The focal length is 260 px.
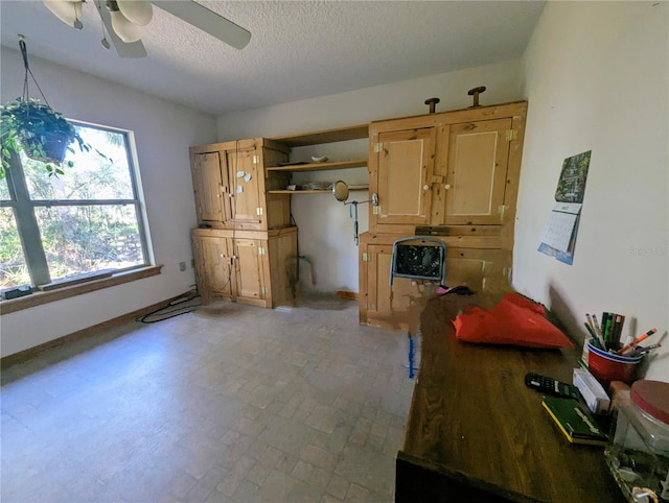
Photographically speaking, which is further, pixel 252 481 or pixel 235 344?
pixel 235 344

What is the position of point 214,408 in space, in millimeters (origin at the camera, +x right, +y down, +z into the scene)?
(-805, 1058, 1748)

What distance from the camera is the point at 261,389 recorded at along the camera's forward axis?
1912 mm

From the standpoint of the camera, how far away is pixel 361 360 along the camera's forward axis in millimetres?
2215

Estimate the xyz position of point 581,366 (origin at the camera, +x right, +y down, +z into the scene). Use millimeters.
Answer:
(746, 349, 785)

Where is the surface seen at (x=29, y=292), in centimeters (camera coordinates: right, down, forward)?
(-275, 37, 234)

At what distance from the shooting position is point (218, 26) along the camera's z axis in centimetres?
138

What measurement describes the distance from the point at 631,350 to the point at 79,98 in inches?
165

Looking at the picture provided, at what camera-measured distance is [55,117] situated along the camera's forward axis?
2135mm

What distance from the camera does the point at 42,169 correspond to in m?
2.39

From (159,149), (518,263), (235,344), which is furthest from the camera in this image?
(159,149)

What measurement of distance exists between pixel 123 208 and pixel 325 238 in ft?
8.04

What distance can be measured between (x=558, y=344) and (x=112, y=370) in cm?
299

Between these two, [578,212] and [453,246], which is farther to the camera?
[453,246]

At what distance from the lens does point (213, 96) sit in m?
3.19

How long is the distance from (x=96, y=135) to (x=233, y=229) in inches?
65.7

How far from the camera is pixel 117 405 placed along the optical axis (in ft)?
5.88

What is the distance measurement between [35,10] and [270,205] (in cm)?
221

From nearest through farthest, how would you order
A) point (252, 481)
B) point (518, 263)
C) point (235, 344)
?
point (252, 481) → point (518, 263) → point (235, 344)

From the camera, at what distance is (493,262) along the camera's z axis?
2.29 m

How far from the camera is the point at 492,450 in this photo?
55 cm

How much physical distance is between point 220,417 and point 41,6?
9.51 feet
